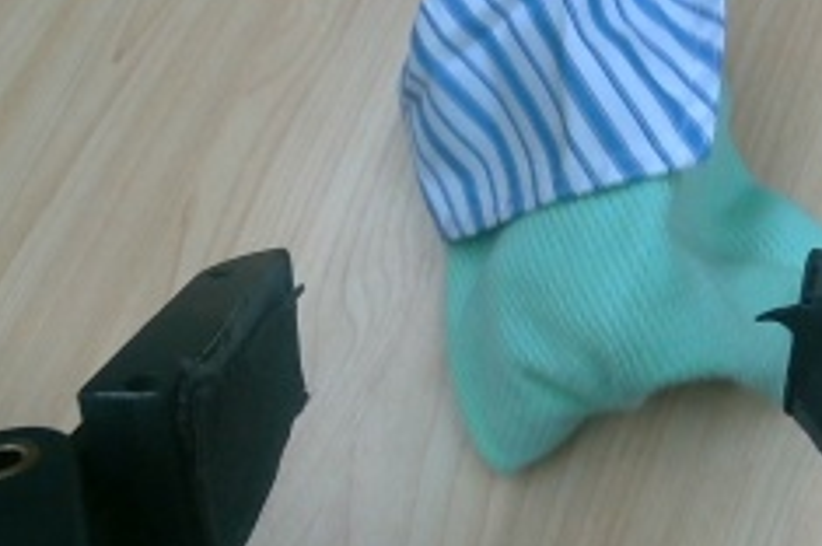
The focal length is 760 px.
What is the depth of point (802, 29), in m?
0.244
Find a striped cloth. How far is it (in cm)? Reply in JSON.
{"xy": [568, 29], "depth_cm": 19.2}
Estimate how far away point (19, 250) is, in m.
0.275
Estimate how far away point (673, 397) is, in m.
0.218
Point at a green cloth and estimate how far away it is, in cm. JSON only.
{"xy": [610, 295], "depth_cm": 18.4}
